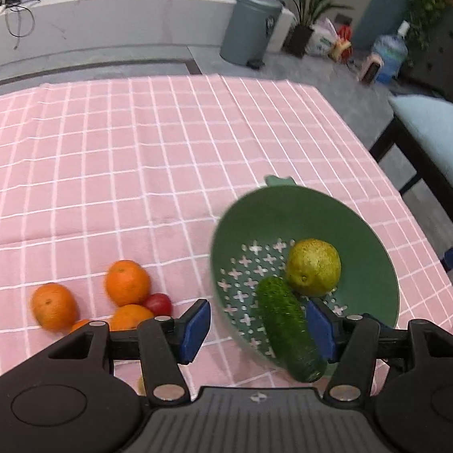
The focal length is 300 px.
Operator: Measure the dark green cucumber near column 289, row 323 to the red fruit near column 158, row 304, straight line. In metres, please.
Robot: Roughly 0.122 metres.
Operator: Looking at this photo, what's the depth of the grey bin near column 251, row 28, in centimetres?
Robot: Looks like 127.3 centimetres.
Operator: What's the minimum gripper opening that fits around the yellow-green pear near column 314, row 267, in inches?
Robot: It's about 2.4 inches across.
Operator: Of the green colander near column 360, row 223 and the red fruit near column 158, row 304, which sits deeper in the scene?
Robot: The green colander, by depth.
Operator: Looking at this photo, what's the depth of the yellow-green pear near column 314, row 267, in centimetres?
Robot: The depth is 29.5 centimetres.
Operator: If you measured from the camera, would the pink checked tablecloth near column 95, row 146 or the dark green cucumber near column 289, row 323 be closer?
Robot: The dark green cucumber is in front.
